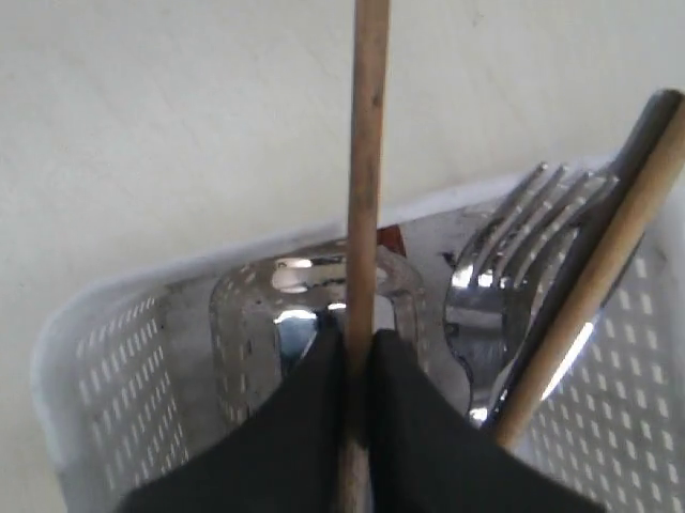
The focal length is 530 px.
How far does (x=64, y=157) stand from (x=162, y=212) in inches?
1.38

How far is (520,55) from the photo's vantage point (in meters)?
0.21

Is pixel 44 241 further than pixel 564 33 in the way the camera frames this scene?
No

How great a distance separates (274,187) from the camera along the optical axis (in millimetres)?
193

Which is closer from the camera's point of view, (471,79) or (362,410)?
(362,410)

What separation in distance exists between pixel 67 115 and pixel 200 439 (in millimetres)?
120

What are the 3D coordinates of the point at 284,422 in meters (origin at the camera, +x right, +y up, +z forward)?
(-0.008, -0.027, 0.076)

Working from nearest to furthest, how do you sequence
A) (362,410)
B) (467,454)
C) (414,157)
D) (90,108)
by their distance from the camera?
(467,454), (362,410), (90,108), (414,157)

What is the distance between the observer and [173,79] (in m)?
0.18

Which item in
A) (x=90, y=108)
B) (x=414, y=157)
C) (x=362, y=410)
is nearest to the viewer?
(x=362, y=410)

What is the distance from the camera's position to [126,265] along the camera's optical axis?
184mm

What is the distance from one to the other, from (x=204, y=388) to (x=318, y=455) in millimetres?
132

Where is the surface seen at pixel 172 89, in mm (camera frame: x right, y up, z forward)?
(-58, 50, 182)

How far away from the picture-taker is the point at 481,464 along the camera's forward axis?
0.07 meters

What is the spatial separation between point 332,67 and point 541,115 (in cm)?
8.9

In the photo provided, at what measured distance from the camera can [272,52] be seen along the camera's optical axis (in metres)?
0.19

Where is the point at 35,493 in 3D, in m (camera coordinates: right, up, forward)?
(-0.106, -0.090, 0.184)

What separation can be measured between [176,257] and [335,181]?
0.210 ft

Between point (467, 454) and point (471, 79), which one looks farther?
point (471, 79)

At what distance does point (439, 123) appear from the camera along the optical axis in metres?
0.21

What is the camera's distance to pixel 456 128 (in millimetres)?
209

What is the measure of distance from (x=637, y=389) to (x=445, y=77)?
126 mm

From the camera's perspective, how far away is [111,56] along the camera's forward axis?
0.581 ft
